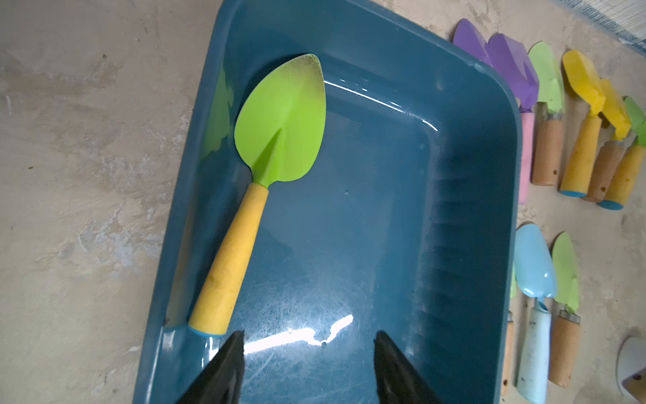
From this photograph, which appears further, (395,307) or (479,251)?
(395,307)

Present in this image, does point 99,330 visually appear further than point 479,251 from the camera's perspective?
No

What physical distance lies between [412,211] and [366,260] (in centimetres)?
6.9

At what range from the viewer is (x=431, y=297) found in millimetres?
230

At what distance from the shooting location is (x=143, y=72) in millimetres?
171

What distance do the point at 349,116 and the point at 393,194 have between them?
0.084 meters

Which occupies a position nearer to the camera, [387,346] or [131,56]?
[387,346]

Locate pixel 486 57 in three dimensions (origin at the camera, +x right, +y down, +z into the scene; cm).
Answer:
(20.4, -15.1, 26.3)

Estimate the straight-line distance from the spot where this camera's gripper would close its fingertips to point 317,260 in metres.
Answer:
0.111

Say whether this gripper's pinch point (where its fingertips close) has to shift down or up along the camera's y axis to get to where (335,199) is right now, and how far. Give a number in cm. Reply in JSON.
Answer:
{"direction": "up", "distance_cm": 4.7}

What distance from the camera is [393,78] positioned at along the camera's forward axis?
8.25 inches

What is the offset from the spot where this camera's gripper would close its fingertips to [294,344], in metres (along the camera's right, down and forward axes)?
(-0.016, 0.074, 0.107)

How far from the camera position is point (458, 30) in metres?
0.246

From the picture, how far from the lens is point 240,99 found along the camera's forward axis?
180 millimetres

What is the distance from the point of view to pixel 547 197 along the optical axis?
306mm

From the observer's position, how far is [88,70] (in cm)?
16.0

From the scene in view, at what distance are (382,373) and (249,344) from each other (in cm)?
14.4

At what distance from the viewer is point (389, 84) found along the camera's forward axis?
0.702 ft

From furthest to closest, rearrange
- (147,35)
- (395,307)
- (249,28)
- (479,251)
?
(395,307)
(479,251)
(147,35)
(249,28)

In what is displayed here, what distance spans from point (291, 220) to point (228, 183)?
0.059m

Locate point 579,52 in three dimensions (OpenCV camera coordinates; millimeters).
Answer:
(398, -200, 335)

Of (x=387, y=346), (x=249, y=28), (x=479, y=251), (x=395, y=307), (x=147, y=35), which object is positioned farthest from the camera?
(x=395, y=307)

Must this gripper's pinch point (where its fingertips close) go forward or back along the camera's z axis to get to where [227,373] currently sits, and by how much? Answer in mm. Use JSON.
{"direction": "back", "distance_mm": 23}

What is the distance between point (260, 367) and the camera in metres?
0.193

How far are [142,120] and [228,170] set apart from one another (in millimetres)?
71

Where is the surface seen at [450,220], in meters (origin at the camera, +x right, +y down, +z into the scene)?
(0.140, 0.023, 0.229)

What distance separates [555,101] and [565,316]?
11.22 inches
